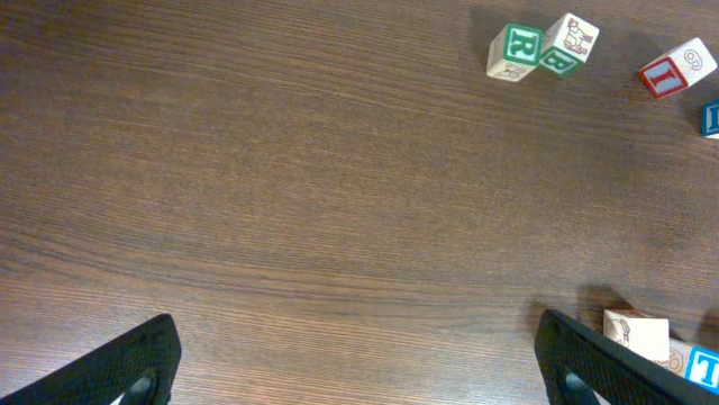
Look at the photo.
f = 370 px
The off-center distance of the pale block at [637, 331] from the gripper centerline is twenty-one centimetres to the right.
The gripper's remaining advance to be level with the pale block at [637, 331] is thirteen centimetres.
